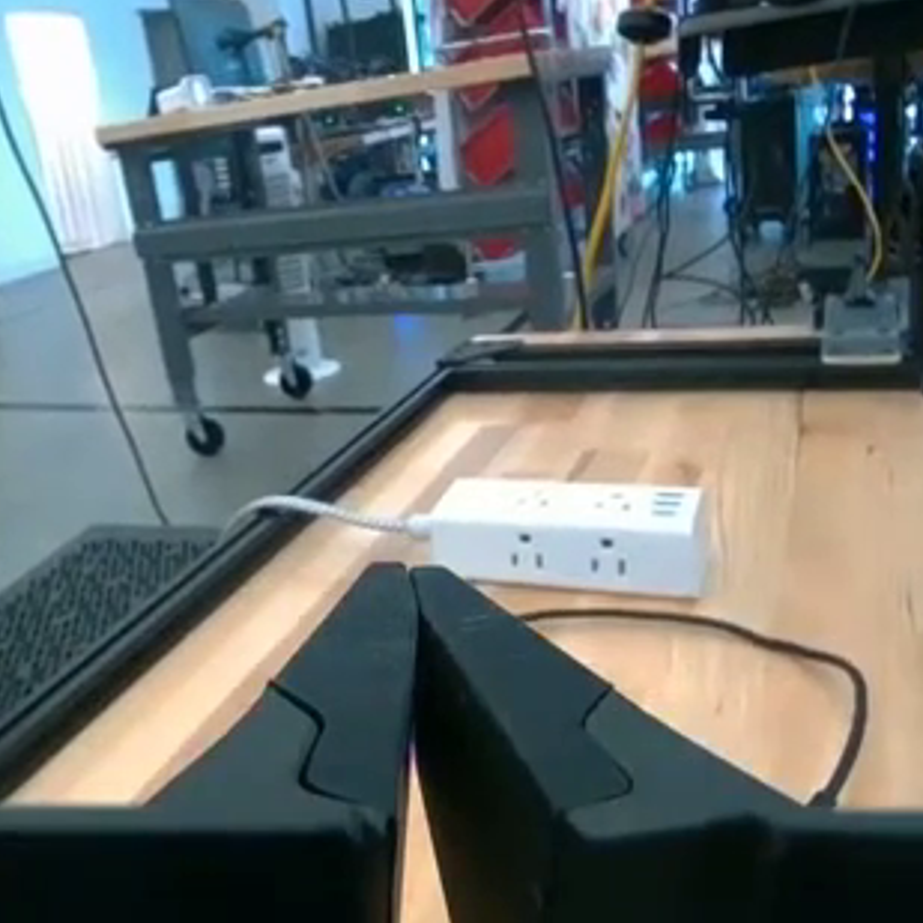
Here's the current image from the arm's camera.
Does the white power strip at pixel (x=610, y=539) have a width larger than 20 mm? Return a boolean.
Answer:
true
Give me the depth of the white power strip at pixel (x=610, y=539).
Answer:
45.9 cm
